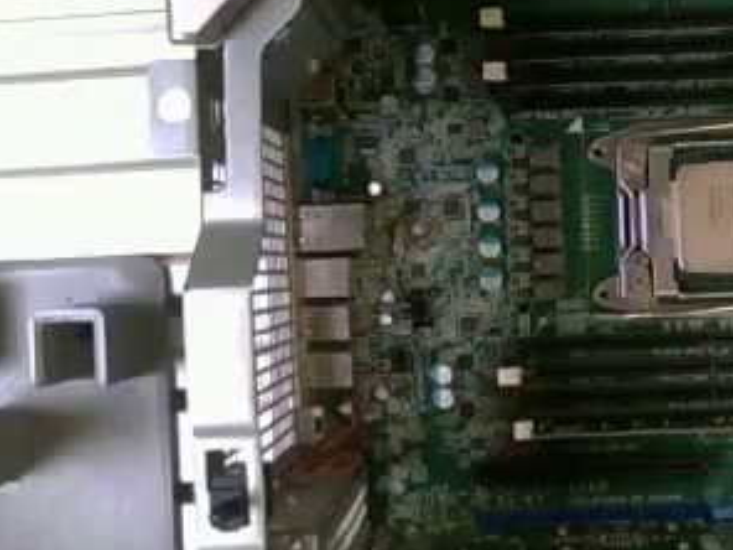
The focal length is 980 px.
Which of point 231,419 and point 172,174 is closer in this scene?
point 231,419

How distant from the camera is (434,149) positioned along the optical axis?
1.261 ft

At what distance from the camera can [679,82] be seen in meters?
0.371

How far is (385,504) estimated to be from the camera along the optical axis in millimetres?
387

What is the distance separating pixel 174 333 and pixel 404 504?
0.396 ft

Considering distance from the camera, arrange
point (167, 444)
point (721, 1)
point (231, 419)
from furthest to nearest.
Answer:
1. point (167, 444)
2. point (721, 1)
3. point (231, 419)

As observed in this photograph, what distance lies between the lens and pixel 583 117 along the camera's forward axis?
1.235 feet

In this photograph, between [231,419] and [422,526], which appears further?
[422,526]

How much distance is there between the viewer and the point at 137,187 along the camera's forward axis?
0.421 m

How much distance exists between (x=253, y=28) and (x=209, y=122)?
0.088ft

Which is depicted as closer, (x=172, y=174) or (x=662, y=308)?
(x=662, y=308)

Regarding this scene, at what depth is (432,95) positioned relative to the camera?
0.385 m

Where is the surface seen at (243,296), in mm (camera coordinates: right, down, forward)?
(-29, 5, 240)

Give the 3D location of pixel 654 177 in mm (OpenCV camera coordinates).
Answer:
(111, -38, 366)

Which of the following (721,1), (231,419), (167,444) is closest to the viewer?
(231,419)

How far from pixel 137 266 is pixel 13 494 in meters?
0.109

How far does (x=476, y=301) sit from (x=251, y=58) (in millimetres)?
159

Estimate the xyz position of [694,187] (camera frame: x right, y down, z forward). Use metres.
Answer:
(0.126, -0.034, 0.364)

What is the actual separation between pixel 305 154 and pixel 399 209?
0.042 metres

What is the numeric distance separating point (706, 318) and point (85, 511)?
0.268m

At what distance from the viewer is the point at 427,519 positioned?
385 millimetres

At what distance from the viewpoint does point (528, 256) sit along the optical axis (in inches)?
14.91

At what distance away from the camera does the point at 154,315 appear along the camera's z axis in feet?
1.369
